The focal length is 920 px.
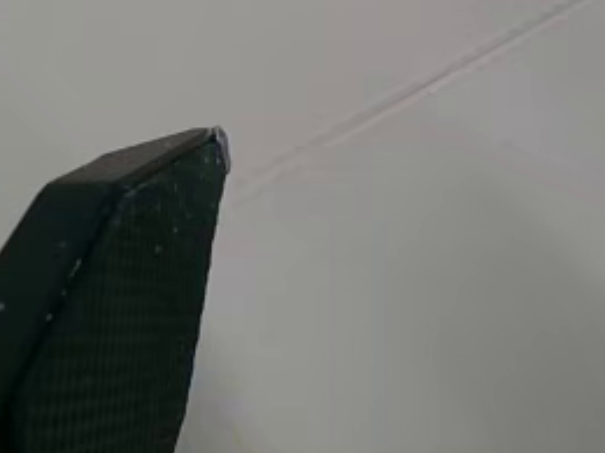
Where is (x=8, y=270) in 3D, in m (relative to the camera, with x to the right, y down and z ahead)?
(-0.021, 0.003, 0.072)

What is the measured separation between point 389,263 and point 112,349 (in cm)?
8.9

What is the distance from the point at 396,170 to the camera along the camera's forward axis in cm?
17.3

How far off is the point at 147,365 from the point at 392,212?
0.090m

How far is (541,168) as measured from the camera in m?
0.168

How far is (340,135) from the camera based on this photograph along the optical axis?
179 millimetres

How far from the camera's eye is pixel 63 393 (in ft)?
0.227

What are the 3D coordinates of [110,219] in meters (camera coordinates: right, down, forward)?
(-0.015, -0.001, 0.075)

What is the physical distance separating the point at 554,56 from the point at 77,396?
0.138m

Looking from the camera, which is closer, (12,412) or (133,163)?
(12,412)

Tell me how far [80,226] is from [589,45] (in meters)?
0.137

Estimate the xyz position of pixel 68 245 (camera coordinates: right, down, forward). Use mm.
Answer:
(-17, 1, 73)

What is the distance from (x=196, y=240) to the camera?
0.315ft

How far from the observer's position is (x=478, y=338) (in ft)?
0.491

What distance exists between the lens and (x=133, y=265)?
0.260 feet

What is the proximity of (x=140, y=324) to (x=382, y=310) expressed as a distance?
3.12 inches

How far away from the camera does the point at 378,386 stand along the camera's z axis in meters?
0.149

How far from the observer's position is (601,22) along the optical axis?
0.186 metres
